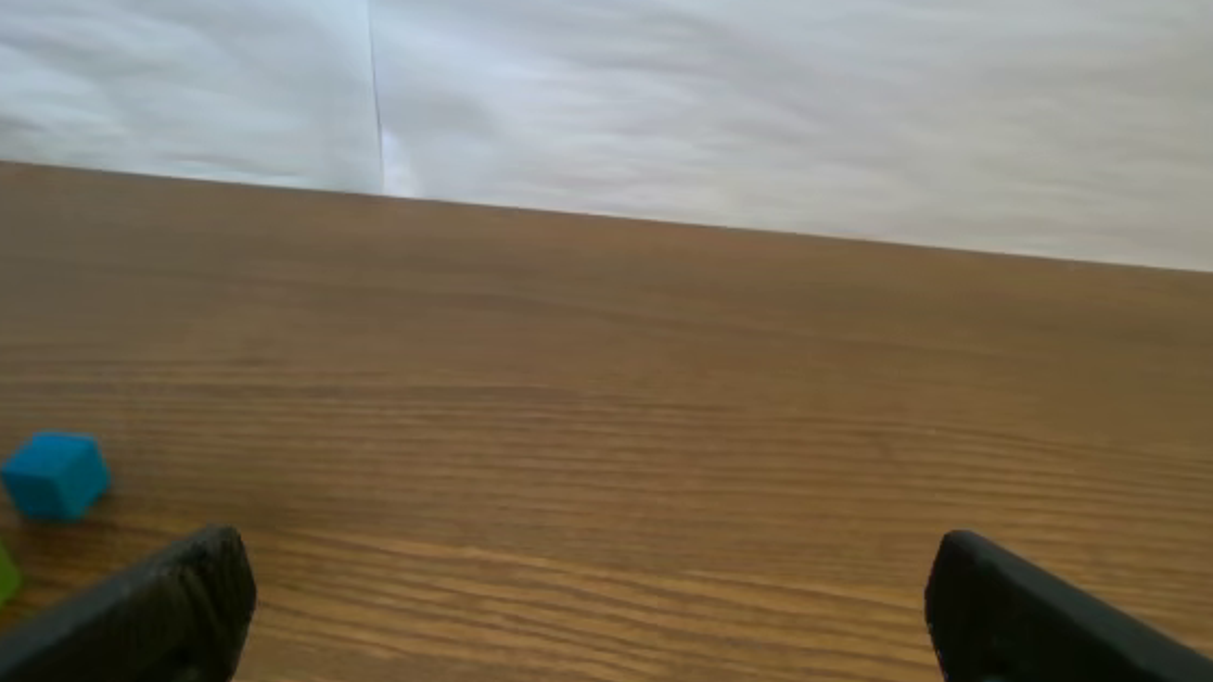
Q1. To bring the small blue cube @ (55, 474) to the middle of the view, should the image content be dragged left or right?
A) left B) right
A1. B

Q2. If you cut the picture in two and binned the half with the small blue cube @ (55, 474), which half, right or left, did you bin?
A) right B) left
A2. B

